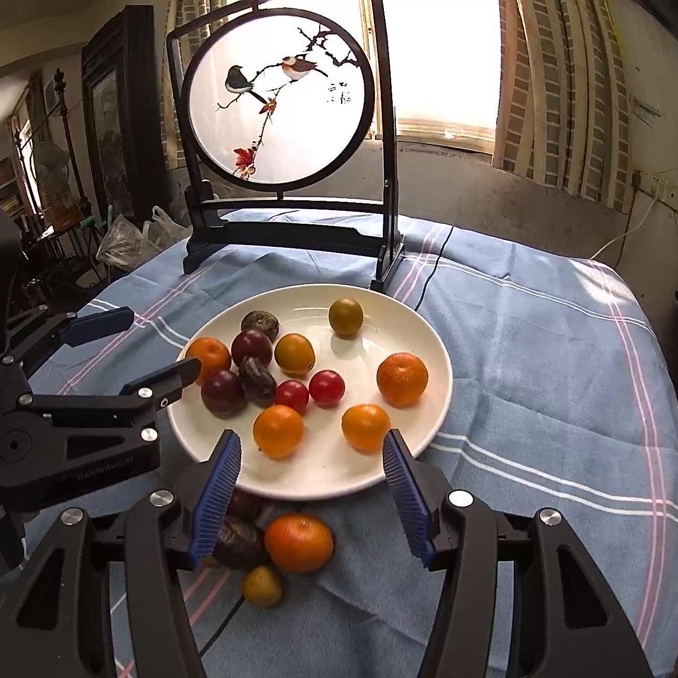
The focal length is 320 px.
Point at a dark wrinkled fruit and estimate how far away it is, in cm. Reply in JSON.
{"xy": [257, 316], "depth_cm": 34.5}
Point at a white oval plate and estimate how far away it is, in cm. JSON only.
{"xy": [324, 469], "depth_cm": 23.1}
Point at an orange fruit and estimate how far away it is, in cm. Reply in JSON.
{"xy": [298, 540], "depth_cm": 17.0}
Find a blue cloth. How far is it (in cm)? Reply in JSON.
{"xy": [564, 413], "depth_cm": 24.1}
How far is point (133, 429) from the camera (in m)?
0.119
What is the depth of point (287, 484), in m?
0.218
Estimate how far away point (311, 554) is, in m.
0.167
